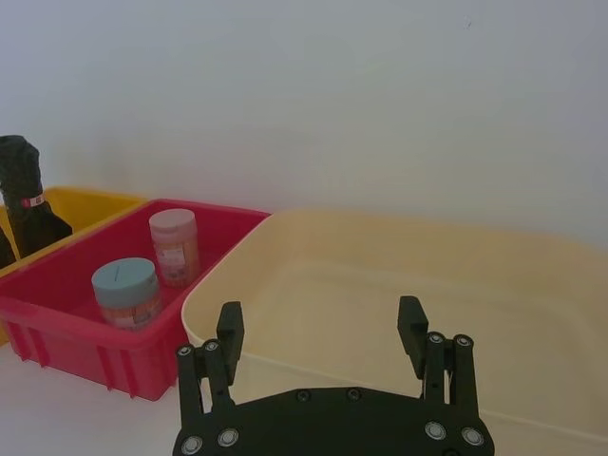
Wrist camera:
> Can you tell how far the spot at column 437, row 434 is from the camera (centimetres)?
10.0 centimeters
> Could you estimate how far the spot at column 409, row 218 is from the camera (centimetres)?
43.6 centimeters
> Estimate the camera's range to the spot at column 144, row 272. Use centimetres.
31.9 centimeters
